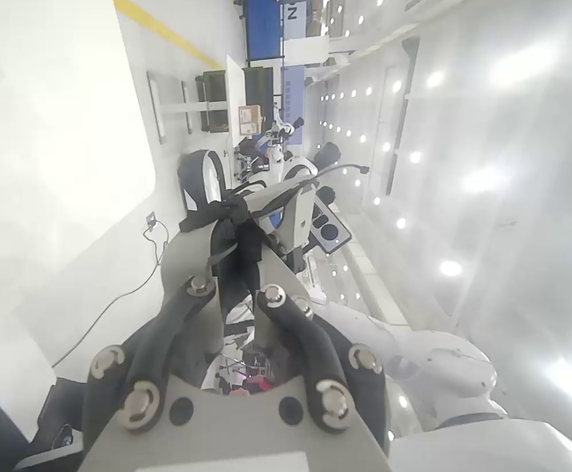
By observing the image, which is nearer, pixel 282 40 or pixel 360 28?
pixel 282 40

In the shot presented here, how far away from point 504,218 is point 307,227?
501.6 centimetres

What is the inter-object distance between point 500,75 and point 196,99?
429.3cm

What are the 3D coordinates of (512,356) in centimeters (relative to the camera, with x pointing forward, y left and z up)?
(425.4, -307.4, -168.3)

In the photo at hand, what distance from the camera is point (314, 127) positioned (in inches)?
265.81

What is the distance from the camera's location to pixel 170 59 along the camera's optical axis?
1.944 m

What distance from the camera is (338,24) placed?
5.855 meters

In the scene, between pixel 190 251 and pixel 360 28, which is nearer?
pixel 190 251

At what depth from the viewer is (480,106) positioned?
4.402 metres

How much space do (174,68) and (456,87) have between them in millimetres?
4687

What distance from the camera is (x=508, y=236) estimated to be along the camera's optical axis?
13.752 ft

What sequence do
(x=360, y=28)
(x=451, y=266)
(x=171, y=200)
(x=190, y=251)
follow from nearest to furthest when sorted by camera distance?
1. (x=190, y=251)
2. (x=171, y=200)
3. (x=451, y=266)
4. (x=360, y=28)

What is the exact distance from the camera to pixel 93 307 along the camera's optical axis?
1.181 meters

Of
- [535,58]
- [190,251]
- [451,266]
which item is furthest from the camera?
[451,266]

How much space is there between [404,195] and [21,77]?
6.277m

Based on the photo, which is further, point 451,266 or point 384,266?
point 384,266

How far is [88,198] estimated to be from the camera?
0.332m

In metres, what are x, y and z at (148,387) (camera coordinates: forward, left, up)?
(0.059, 0.034, -0.037)

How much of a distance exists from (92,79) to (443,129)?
5.735m

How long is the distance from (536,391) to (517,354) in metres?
0.440

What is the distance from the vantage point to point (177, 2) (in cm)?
205.0

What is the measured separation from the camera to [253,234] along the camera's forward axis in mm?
127

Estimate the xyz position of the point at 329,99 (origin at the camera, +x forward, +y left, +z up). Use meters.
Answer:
(6.675, -1.013, 3.464)
